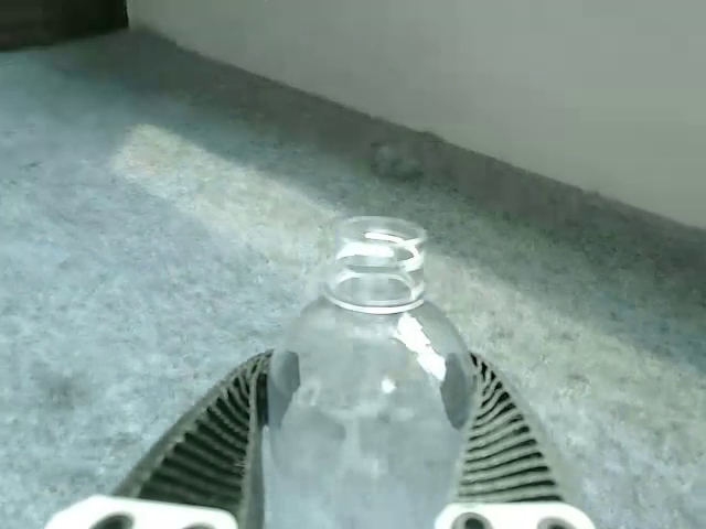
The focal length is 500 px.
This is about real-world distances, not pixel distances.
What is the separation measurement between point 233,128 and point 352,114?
0.12 m

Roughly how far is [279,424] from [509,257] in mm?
251

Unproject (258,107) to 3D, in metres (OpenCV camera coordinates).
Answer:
(-0.104, -0.154, 0.485)

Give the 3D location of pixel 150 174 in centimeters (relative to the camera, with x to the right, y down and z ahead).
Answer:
(-15.9, -6.7, 37.0)

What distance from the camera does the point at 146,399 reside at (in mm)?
219

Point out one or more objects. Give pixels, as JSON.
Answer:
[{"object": "clear bottle", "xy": [376, 271]}]

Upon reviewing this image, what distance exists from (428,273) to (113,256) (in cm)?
18.8

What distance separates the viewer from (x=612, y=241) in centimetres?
35.2

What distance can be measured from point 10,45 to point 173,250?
41.4 centimetres

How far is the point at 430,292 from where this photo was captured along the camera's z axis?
11.53 inches

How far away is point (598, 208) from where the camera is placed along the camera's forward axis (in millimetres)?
387

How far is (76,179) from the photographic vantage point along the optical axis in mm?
356

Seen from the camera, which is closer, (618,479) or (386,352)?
(386,352)

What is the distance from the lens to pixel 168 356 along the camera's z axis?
0.24 m

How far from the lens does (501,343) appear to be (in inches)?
10.49

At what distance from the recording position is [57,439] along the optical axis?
20.0 cm

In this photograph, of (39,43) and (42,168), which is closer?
(42,168)

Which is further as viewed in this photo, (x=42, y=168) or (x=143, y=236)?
(x=42, y=168)
